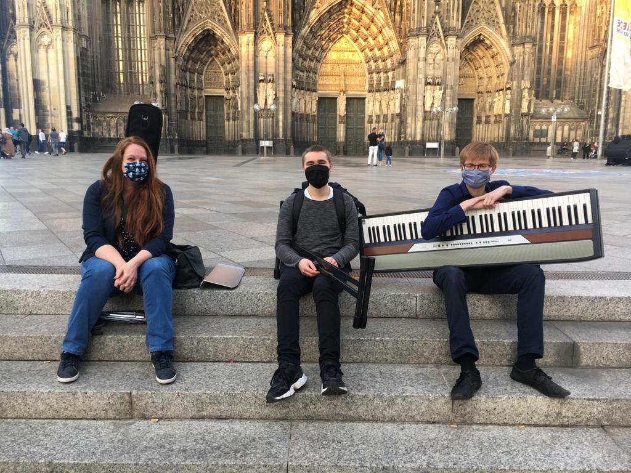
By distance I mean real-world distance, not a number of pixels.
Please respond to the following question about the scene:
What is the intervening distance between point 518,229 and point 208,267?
2449 millimetres

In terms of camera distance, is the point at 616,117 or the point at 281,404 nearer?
the point at 281,404

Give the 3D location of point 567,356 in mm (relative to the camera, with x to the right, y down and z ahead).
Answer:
(1622, 776, 3107)

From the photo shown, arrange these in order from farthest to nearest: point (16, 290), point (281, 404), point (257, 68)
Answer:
point (257, 68)
point (16, 290)
point (281, 404)

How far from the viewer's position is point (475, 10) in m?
30.3

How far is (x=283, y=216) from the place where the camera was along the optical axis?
3.37 m

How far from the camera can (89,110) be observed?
98.9ft

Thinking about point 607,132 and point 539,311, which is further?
point 607,132

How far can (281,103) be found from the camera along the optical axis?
28.9 metres

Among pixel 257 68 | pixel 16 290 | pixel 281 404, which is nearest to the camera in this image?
pixel 281 404

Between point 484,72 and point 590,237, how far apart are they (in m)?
32.7

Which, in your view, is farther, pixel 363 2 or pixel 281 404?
pixel 363 2

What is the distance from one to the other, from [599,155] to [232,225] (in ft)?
94.8

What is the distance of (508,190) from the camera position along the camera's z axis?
3203mm

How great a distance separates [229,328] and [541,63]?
36.8 meters

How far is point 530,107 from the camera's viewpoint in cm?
3127

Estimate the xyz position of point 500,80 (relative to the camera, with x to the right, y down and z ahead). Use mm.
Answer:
(12068, -10140, 31438)

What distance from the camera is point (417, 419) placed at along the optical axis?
276 cm

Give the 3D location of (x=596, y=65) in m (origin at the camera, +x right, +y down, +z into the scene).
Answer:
(18.62, -11.32, 31.94)

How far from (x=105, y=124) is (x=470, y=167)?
31464 millimetres

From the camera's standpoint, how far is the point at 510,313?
3.40m

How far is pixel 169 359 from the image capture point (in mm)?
2949

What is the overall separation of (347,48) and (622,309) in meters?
31.9
